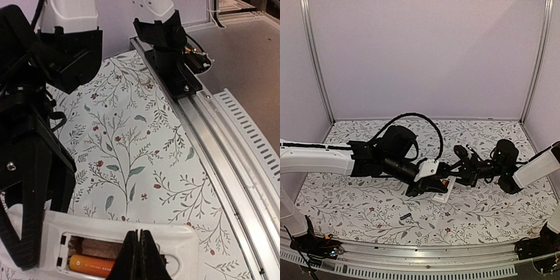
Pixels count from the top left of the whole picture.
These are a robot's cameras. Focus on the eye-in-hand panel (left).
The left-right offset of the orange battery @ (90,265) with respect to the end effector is 0.026 metres to the left.
